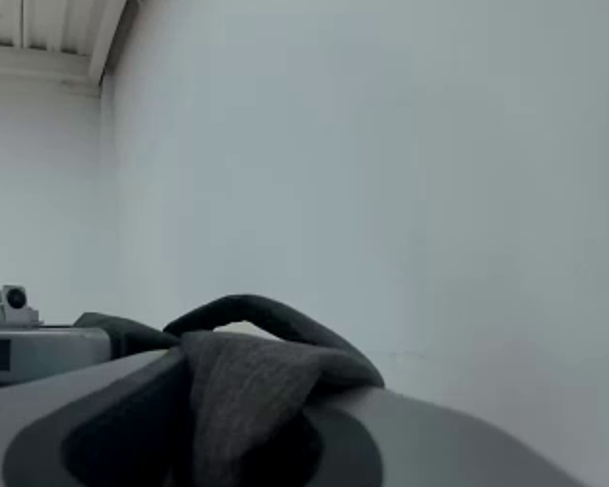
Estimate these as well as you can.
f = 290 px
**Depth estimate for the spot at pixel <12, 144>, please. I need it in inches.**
Approximately 45.2in.

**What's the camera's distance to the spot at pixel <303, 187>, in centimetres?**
It's roughly 56.0cm from the lens.

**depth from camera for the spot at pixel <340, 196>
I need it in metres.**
Around 0.509m.

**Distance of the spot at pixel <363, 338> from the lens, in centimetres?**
Looks like 49.3cm.

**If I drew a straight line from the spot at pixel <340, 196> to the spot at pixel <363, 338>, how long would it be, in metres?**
I get 0.232m.

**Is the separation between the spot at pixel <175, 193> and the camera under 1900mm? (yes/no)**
Yes.

